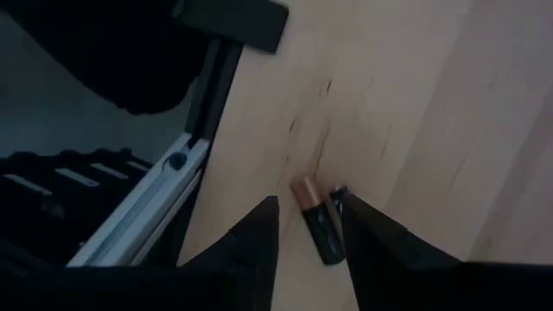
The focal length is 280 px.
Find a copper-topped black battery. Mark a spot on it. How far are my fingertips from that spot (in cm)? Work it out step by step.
Where the fingertips would meet: pixel (306, 205), depth ≈ 10.9 cm
Copper-topped black battery: pixel (309, 199), depth ≈ 15.4 cm
Forward = object depth − fingertip depth = 15.4 − 10.9 = 4.5 cm
Right of the fingertips ≈ 0.6 cm
Down from the fingertips ≈ 0.4 cm
Straight-line distance = √(forward² + right² + down²) = √(4.5² + 0.6² + 0.4²) = 4.6 cm
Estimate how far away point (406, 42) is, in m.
0.138
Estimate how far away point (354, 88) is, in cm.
14.5
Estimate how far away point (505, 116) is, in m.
0.132
